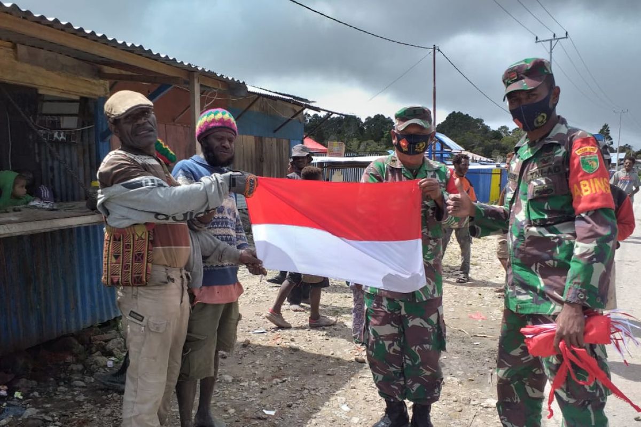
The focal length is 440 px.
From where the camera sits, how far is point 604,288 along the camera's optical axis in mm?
2047

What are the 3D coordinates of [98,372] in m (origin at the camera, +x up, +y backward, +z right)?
(-1.47, -4.06, -2.05)

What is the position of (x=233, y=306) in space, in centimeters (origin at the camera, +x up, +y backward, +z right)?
(-65, -306, -61)

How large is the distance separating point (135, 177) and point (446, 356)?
3674mm

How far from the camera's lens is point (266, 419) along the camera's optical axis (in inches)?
133

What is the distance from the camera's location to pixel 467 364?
14.5 feet

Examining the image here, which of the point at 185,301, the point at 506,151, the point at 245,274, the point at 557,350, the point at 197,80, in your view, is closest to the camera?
the point at 557,350

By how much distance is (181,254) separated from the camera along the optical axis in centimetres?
244

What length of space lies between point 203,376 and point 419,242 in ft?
5.44

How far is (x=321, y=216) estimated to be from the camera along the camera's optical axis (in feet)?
10.7

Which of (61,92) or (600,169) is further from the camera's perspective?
(61,92)

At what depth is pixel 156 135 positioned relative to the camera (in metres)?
2.43

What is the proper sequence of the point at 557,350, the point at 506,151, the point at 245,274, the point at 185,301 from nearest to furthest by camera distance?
the point at 557,350, the point at 185,301, the point at 245,274, the point at 506,151

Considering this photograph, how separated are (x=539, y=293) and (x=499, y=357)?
509 millimetres

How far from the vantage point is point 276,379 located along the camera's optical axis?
13.3 feet

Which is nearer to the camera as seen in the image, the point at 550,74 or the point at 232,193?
the point at 550,74

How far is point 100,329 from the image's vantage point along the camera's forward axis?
491 centimetres

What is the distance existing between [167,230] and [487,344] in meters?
4.01

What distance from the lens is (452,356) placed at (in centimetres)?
460

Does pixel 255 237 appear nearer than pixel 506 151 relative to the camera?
Yes

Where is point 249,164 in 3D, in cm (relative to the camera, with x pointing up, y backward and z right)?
(142, -1277, -207)

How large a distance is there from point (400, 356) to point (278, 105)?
11.6 metres

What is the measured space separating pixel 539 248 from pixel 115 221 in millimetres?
2194
